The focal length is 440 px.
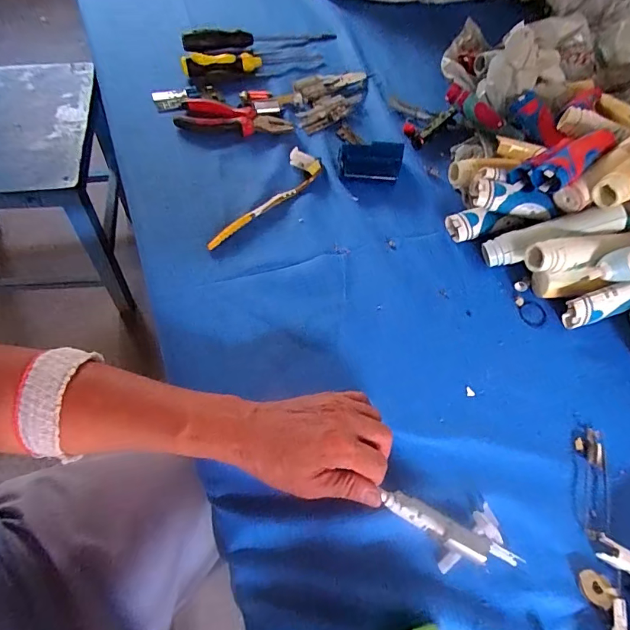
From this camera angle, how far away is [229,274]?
0.473m

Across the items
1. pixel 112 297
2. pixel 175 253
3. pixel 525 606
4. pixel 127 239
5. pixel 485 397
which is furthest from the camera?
pixel 127 239

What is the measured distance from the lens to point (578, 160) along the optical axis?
45.5cm

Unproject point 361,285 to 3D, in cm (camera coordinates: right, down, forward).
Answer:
(5.1, -3.3, 47.6)

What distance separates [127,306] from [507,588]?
0.999m

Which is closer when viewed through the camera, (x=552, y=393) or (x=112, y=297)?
(x=552, y=393)

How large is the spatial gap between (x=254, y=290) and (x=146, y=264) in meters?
0.123

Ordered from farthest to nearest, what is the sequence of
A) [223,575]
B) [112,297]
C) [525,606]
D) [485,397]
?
1. [112,297]
2. [223,575]
3. [485,397]
4. [525,606]

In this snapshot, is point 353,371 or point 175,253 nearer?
point 353,371

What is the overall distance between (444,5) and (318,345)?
2.407 ft

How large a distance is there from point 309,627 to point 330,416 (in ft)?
0.492

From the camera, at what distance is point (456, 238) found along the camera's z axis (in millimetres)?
510

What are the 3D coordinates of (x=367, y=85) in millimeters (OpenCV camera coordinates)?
(78, -341, 638)

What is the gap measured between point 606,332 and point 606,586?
23.9 centimetres

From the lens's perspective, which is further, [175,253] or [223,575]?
[223,575]

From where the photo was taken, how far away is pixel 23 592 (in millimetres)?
377

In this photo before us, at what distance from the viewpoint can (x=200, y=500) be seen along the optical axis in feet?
1.508

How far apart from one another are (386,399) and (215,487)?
172 millimetres

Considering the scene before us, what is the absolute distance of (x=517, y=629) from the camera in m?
0.330

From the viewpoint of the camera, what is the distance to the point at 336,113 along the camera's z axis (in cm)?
60.5

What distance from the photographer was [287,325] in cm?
44.5

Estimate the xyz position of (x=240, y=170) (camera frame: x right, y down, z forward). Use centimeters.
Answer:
(-9.3, -18.2, 54.3)

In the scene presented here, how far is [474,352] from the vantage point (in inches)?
17.55
